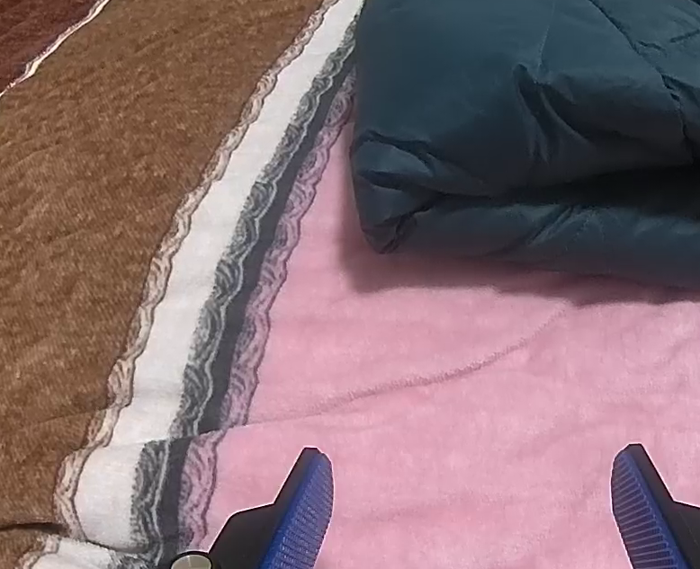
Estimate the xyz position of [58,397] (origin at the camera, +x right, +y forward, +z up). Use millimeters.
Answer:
(-144, 241, -51)

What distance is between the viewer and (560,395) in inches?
8.49

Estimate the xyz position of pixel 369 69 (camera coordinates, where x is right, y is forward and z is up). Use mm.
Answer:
(6, 247, 100)

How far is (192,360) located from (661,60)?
0.237 metres

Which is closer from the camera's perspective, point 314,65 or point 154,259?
point 154,259

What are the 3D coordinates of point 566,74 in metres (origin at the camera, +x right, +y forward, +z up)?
(0.077, 0.187, 0.081)

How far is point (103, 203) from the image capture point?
1.024ft

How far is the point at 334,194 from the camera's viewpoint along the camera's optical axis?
0.299 metres

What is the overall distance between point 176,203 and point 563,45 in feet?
0.712

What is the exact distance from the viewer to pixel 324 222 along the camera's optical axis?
28.8 cm

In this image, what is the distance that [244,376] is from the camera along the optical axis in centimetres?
24.0

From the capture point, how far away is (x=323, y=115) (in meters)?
0.344

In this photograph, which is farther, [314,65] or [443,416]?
[314,65]

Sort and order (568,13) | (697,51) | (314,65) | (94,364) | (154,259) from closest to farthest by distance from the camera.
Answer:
(697,51)
(568,13)
(94,364)
(154,259)
(314,65)

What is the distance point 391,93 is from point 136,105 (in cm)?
23.5

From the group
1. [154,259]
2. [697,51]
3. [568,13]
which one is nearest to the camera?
[697,51]

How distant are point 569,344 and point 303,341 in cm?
11.8

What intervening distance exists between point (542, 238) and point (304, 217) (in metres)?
0.125

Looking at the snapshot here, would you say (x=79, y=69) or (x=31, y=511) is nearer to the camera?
(x=31, y=511)

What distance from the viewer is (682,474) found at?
187 millimetres

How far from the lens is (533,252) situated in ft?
0.759

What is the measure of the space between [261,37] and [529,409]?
358mm

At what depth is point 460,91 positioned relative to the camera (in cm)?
20.3
